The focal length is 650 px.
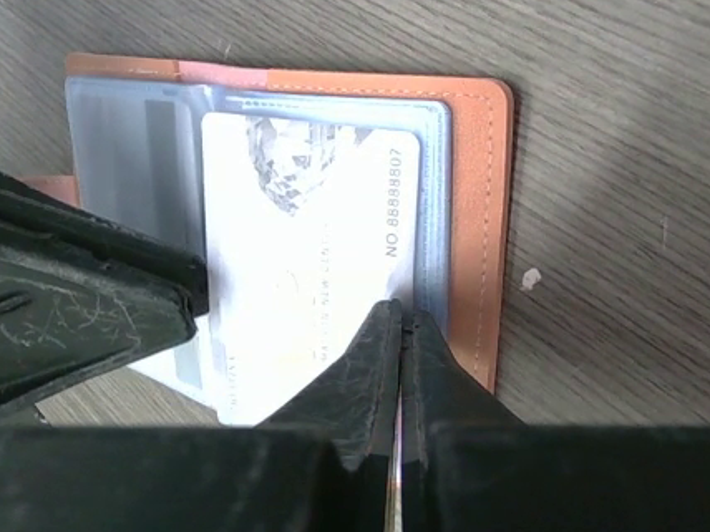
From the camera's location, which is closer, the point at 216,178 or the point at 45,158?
the point at 216,178

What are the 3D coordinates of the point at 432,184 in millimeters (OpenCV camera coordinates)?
(16, -17, 136)

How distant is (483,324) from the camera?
0.141 m

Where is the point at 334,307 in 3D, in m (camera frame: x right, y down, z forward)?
(-0.005, 0.010, 0.157)

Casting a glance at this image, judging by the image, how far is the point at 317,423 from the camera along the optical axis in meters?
0.082

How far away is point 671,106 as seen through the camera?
0.109 meters

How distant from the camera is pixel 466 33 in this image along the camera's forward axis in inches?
5.15

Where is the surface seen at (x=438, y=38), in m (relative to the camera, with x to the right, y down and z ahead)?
(0.018, -0.048, 0.135)

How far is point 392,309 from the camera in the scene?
13.9cm

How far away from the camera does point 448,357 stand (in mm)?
109

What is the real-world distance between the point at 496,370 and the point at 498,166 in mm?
47

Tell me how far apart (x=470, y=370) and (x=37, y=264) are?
9.9 cm

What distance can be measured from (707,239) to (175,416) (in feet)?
0.600

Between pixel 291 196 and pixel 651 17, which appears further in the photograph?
pixel 291 196

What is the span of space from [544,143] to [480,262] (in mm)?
28

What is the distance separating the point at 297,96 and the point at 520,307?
0.069m

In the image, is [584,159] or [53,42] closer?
[584,159]

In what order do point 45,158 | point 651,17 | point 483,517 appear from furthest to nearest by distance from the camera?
1. point 45,158
2. point 651,17
3. point 483,517

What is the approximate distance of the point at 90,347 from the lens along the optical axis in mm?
159

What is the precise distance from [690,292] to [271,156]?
0.096 m

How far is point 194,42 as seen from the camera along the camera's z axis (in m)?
0.182

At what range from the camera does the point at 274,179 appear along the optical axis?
6.13 inches

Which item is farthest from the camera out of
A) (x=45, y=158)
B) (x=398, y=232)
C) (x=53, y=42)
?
(x=45, y=158)
